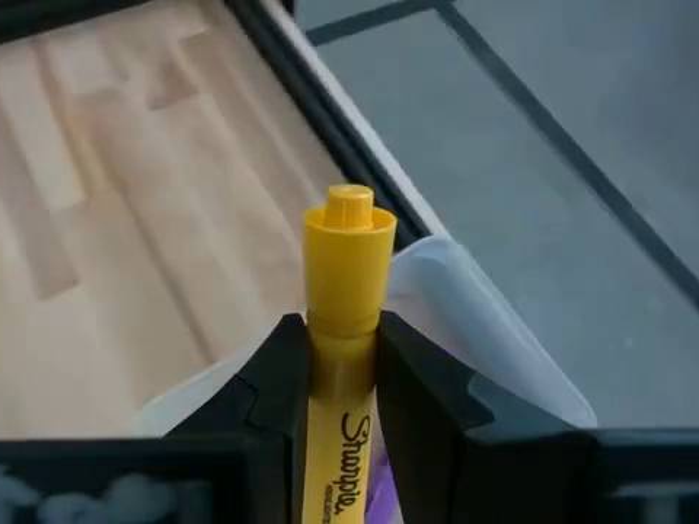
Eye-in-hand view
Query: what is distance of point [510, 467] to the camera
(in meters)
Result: around 0.050 metres
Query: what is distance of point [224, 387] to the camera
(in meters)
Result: around 0.070 metres
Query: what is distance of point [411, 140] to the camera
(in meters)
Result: around 1.460 metres
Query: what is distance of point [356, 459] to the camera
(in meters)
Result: around 0.102 metres
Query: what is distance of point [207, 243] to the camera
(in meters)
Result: around 0.297 metres
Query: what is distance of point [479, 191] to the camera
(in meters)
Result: around 1.433 metres
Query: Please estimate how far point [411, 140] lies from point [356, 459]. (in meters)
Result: around 1.429 metres
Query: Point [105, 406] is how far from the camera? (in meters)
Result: around 0.249 metres
